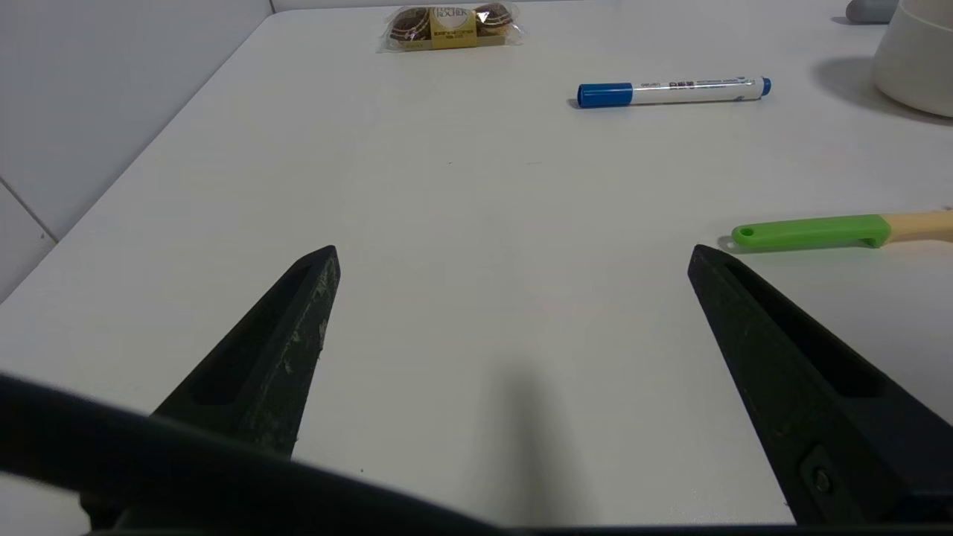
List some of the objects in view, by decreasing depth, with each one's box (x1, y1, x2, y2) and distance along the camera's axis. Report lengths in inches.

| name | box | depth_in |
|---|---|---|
| packaged cookie | [379, 2, 523, 51] | 17.6 |
| blue marker pen | [577, 77, 771, 108] | 13.9 |
| green handled utensil | [732, 211, 953, 249] | 9.3 |

